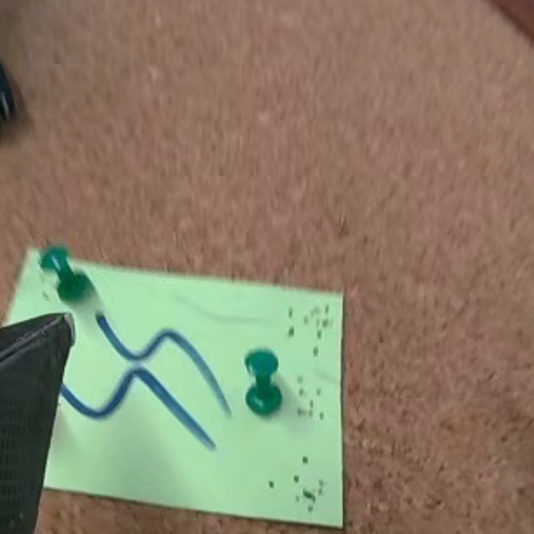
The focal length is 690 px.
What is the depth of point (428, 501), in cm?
13.5
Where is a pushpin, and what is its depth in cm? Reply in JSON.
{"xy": [265, 397], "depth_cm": 14.3}
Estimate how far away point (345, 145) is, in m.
0.189
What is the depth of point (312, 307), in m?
0.157
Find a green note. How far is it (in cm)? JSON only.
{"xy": [200, 451], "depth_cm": 13.8}
